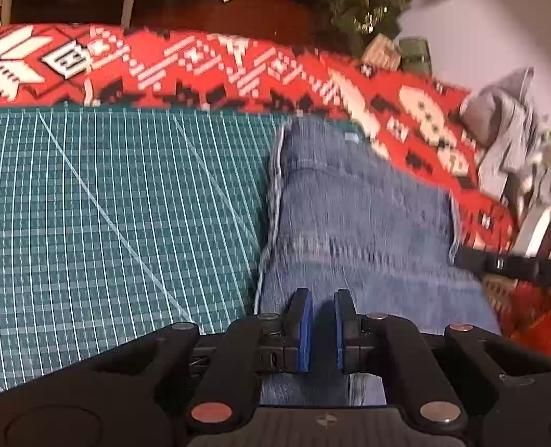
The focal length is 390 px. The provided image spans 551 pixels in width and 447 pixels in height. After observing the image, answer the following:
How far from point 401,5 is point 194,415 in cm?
150.3

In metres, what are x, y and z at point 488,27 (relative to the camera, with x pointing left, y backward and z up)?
(-0.658, -0.977, 0.626)

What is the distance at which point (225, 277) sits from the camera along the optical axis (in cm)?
21.1

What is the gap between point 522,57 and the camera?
0.900 m

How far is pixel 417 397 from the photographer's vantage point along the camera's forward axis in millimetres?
61

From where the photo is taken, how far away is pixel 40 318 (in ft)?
0.515

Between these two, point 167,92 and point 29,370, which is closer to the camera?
point 29,370

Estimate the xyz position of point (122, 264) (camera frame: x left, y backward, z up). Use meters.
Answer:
(0.080, -0.190, -0.021)

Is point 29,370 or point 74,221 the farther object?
point 74,221

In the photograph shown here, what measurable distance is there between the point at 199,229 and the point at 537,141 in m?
0.373

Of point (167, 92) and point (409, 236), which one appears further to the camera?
point (167, 92)

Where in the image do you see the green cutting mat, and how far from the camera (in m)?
(120, 221), 0.201 m

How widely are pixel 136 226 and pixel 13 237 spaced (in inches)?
2.77

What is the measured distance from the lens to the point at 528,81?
345 millimetres

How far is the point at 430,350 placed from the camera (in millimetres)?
79

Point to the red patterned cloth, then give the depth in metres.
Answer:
(204,65), 0.294 metres

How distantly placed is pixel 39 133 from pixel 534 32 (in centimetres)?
120.5

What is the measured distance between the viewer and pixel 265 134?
0.909ft

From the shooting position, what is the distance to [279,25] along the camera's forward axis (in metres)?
1.329
